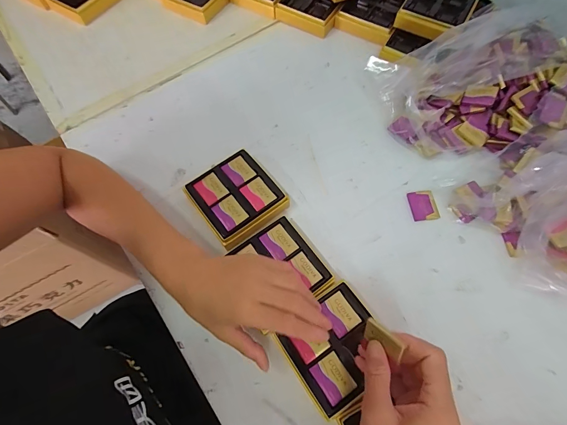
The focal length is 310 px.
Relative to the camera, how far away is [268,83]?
49.9cm

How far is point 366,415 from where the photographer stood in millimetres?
231

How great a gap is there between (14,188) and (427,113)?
0.490 metres

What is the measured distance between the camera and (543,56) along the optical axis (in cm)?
43.2

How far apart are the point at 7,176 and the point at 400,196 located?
42.8cm

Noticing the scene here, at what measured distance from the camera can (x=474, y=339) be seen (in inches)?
13.32

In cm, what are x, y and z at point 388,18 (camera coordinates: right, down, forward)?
(18.4, -34.0, 54.8)

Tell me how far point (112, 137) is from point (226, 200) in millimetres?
225

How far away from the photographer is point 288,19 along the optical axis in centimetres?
55.2

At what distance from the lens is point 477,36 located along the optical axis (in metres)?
0.440

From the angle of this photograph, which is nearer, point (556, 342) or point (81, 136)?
point (556, 342)

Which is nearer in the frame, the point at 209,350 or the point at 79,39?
the point at 209,350

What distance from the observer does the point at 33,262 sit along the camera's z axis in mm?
736

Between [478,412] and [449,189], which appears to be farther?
[449,189]

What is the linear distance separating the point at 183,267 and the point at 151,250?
0.044 metres

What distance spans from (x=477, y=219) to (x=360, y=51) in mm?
324

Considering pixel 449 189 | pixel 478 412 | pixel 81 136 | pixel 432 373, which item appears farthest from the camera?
pixel 81 136

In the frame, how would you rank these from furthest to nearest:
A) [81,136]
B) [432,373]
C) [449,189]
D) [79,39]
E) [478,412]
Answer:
1. [79,39]
2. [81,136]
3. [449,189]
4. [478,412]
5. [432,373]

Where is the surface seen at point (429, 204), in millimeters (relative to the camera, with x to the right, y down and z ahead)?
(188, -10, 402)

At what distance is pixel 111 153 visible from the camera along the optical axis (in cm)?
45.8

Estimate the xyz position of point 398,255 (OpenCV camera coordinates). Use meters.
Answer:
(0.141, 0.052, 0.382)

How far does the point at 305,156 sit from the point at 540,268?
1.016ft

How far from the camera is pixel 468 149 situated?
0.428 metres
